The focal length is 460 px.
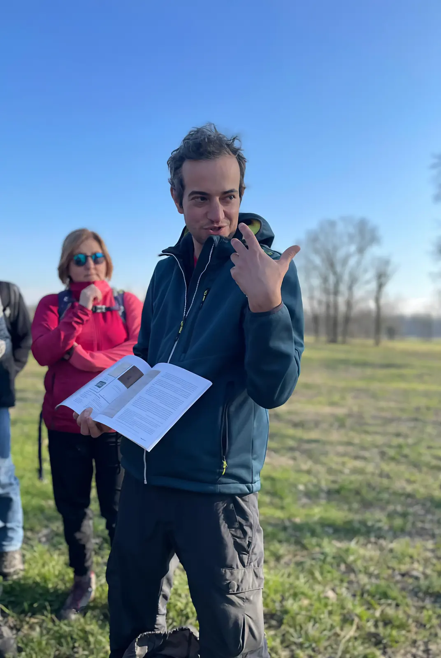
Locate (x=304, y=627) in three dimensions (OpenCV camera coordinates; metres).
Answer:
(0.50, 1.78, 2.76)

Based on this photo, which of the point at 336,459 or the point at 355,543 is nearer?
the point at 355,543

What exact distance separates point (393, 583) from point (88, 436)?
242cm

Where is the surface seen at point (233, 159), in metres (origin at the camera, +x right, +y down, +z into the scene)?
(0.05, -0.68, 1.85)

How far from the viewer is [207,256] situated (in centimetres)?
184

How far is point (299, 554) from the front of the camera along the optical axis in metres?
3.76

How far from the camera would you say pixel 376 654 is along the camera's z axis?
101 inches

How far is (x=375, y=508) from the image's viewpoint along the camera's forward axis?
478 centimetres

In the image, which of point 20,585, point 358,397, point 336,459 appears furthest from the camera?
point 358,397

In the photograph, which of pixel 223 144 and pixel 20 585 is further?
pixel 20 585

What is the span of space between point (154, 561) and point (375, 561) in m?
2.50

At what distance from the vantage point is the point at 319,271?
4562cm

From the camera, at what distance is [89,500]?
2.87 m

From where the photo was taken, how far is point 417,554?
3.78m

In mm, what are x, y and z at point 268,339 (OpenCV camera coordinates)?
(154, 32, 1479)

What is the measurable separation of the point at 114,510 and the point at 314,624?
1404mm

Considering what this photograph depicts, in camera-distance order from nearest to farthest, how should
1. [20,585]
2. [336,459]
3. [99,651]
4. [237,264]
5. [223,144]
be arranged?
[237,264] → [223,144] → [99,651] → [20,585] → [336,459]

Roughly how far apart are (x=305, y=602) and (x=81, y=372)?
6.83 feet

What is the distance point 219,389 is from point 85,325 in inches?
54.0

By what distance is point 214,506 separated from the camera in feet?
5.55

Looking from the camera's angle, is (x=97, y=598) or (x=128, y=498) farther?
(x=97, y=598)

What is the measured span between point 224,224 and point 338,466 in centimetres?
525

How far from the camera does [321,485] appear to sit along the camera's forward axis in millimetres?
5516
